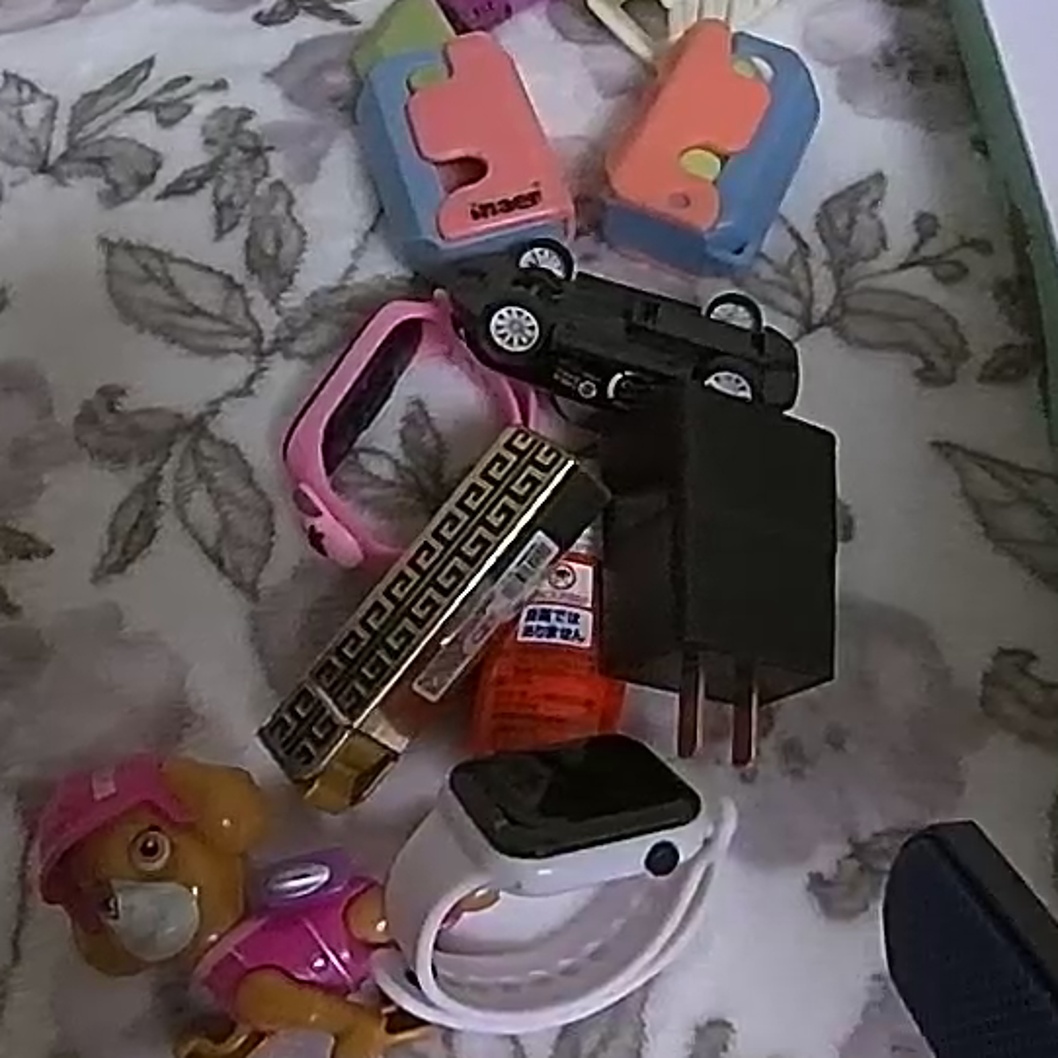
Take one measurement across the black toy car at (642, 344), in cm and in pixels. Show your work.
True size ≈ 7.6 cm
Edges: (441, 288), (796, 387)
Size in the image = √((796 − 441)² + (387 − 288)²) = 369 px
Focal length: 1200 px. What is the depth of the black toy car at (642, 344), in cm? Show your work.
Distance from the camera = focal length × true size / size in the image = 1200 × 7.6 / 369 = 24.7 cm
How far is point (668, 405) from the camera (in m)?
0.216
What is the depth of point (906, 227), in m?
0.271
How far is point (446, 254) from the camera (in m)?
0.269
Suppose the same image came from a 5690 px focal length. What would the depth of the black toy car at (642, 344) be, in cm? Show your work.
Distance from the camera = focal length × true size / size in the image = 5690 × 7.6 / 369 = 117.2 cm
